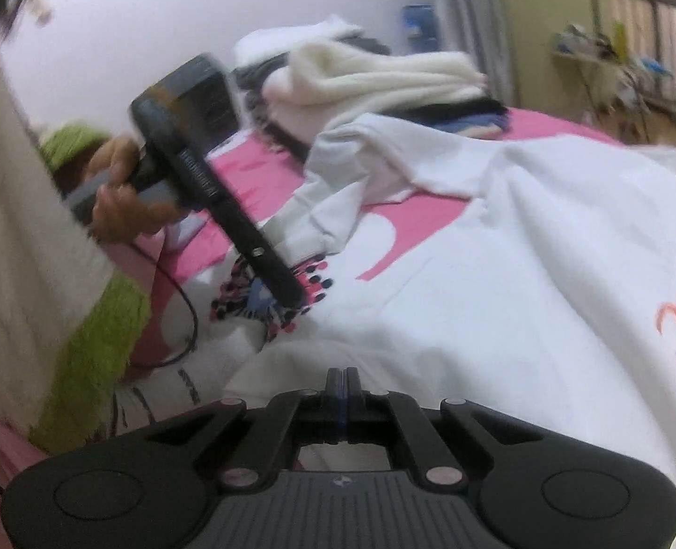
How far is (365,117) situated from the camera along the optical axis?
32.7 cm

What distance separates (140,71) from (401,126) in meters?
1.213

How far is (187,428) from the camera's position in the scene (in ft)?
0.231

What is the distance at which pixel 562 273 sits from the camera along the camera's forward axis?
0.220m

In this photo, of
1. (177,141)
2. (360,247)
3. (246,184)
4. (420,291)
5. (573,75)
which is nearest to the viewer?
(177,141)

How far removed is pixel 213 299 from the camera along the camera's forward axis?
13.71 inches

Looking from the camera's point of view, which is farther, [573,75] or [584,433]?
[573,75]

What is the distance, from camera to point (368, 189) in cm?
35.8

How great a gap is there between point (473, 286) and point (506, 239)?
0.210ft

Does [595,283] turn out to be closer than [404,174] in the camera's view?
Yes

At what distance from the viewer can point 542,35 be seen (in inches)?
48.87

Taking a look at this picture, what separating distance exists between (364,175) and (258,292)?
0.519 ft

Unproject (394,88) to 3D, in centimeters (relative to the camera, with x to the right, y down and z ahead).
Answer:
(6.2, -20.9, 34.8)

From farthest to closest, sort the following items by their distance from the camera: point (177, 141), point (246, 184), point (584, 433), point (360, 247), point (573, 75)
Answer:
1. point (573, 75)
2. point (246, 184)
3. point (360, 247)
4. point (177, 141)
5. point (584, 433)

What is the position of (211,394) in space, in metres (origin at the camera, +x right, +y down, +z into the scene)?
(-0.106, 0.099, 0.267)

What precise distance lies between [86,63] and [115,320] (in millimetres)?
1371

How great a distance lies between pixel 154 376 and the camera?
10.53 inches

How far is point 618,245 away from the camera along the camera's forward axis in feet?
0.711

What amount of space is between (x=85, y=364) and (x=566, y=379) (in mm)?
276

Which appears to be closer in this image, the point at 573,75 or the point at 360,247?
the point at 360,247

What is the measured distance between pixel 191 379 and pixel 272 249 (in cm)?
14.3

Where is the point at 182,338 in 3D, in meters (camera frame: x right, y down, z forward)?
(-0.154, 0.062, 0.318)

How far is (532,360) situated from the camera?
18.4cm
